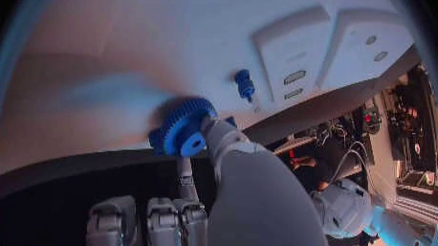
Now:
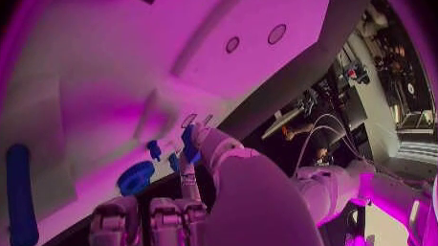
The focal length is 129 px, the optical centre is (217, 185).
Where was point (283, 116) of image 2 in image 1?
[295, 139]
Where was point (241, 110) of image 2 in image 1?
[300, 108]
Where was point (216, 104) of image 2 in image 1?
[311, 82]
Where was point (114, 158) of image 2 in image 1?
[202, 43]
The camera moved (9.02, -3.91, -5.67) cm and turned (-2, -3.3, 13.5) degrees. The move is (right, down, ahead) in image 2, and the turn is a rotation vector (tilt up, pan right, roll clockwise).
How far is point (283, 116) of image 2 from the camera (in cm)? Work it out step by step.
In image 1: (295, 139)
Lens distortion: too large to triangulate
Estimated depth: about 130.1 cm
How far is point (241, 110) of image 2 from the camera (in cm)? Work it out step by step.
In image 1: (300, 108)
Lens distortion: too large to triangulate
Estimated depth: about 24.7 cm
